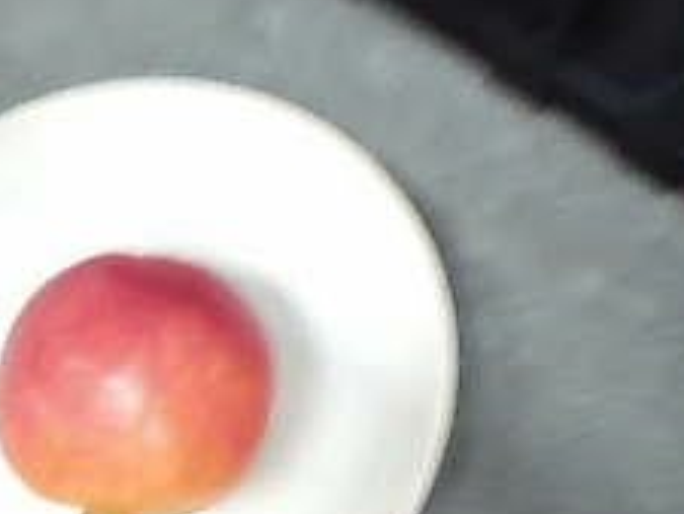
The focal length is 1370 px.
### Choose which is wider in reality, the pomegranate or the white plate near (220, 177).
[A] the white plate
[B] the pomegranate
A

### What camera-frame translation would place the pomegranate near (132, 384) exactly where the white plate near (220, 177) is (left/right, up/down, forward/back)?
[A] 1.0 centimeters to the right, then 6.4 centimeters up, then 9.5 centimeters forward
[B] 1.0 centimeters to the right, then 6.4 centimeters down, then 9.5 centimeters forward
A

